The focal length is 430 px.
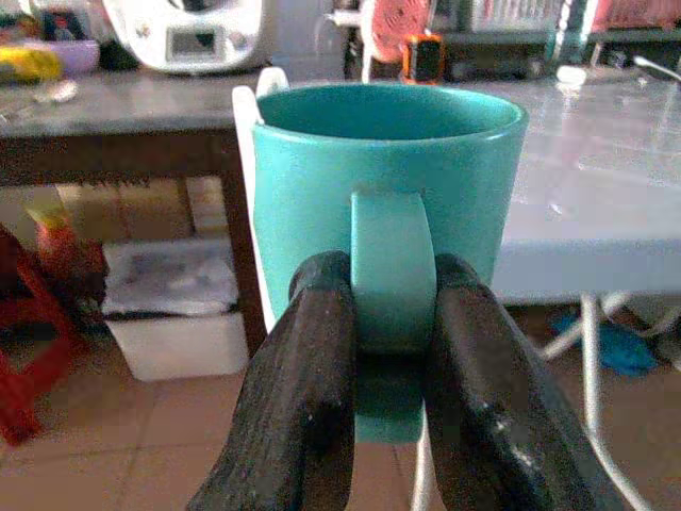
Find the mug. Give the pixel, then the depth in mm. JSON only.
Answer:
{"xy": [387, 202], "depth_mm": 91}

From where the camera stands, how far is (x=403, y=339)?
77 millimetres

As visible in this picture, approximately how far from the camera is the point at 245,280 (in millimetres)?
799

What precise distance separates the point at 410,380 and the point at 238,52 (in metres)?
0.961

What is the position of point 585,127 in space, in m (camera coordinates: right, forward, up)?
(0.293, 0.521, 0.148)

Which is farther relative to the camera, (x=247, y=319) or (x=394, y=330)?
(x=247, y=319)

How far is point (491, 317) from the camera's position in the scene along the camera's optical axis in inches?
2.72

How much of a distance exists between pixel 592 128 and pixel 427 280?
1.782ft

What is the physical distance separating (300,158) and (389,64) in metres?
0.874

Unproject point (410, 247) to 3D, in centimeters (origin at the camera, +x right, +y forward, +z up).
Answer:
(1.3, 8.0, 0.0)

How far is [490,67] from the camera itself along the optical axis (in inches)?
33.58

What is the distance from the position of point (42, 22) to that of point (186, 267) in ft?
2.207

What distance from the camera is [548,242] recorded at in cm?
26.4

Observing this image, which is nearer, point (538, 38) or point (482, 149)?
point (482, 149)

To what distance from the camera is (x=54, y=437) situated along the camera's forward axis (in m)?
0.985

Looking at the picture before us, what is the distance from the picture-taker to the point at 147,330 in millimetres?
1041

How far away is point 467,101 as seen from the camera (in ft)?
0.507

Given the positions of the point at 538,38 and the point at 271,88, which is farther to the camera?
the point at 538,38
